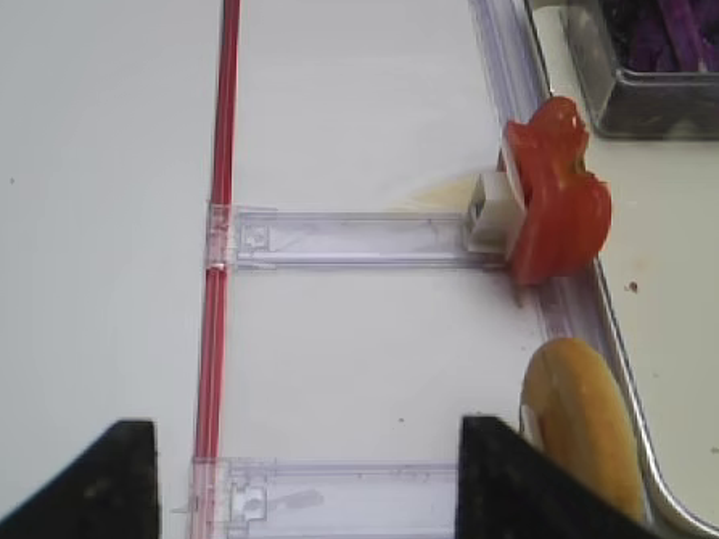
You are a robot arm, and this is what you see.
The lateral offset of the red strip near (213, 337) from the gripper fingertips is 0.042 meters left.
Along the camera's viewing axis, the red strip near (213, 337) is 0.376 meters out.
